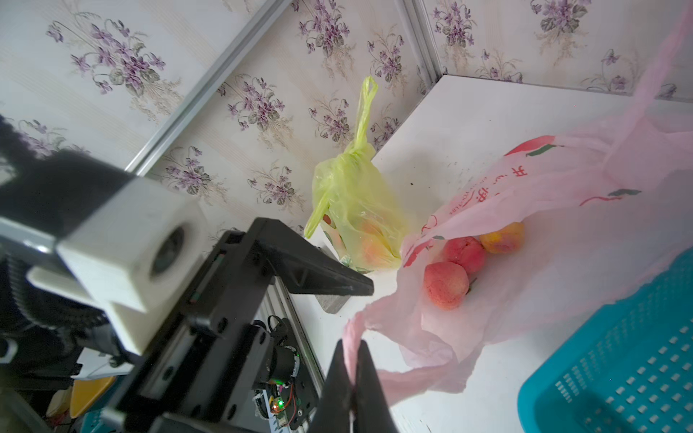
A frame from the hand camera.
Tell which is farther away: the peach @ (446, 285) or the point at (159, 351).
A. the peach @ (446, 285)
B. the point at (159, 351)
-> A
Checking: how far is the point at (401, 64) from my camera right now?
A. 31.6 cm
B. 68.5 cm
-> B
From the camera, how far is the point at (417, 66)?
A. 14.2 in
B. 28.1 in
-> B
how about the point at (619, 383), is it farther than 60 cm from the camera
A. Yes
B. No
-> B
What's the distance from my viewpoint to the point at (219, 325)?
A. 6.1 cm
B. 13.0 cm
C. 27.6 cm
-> B
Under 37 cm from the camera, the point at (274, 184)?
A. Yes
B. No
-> B
